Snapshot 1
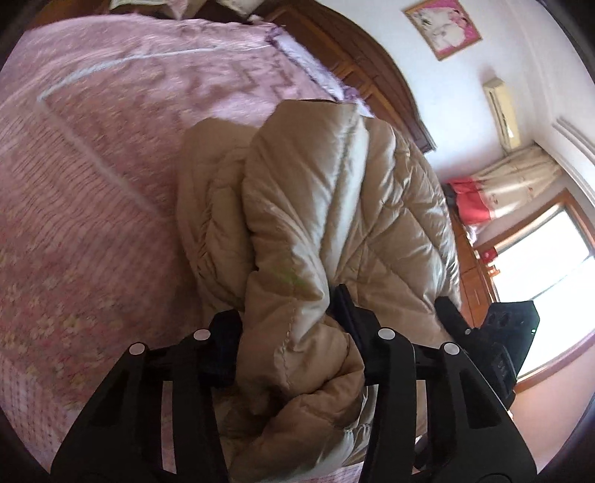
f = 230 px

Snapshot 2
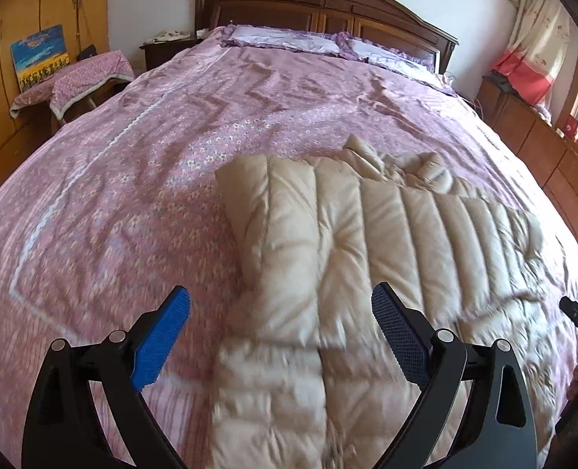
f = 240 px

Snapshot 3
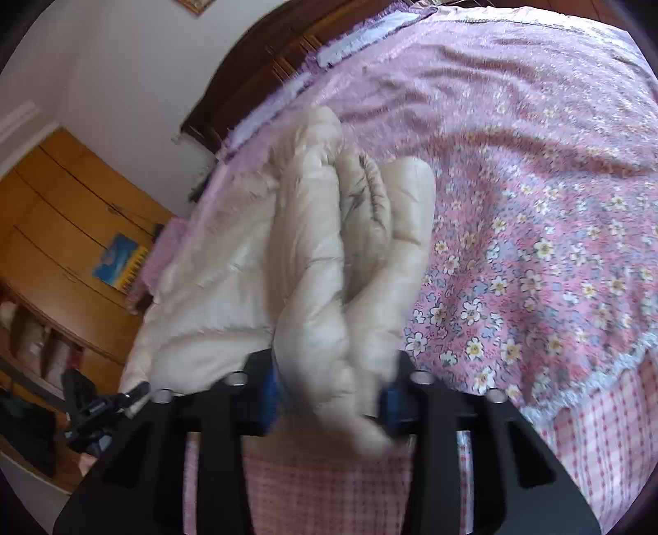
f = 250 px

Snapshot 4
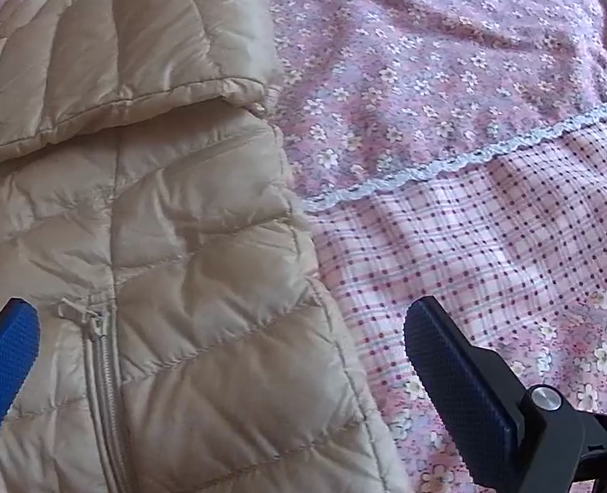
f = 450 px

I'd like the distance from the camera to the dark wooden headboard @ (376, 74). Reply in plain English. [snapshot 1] In camera coordinates, the dark wooden headboard @ (376, 74) has a depth of 145 centimetres.
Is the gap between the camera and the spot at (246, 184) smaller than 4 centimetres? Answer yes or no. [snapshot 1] No.
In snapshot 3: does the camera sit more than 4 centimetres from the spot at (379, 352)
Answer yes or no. Yes.
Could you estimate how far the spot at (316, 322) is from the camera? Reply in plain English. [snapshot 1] The z-distance from the camera to the spot at (316, 322) is 8 centimetres.
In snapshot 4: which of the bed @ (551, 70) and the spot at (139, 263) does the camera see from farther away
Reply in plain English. Depth comparison of the bed @ (551, 70) and the spot at (139, 263): the farther is the bed @ (551, 70).
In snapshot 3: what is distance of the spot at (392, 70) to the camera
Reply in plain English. The distance between the lens and the spot at (392, 70) is 41 centimetres.
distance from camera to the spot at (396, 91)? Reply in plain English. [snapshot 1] The photo places the spot at (396, 91) at a depth of 153 centimetres.
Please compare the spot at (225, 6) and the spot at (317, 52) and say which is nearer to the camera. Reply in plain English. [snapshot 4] In the comparison between the spot at (225, 6) and the spot at (317, 52), the closer to the camera is the spot at (225, 6).
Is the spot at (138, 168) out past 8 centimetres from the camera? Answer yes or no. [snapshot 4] Yes.
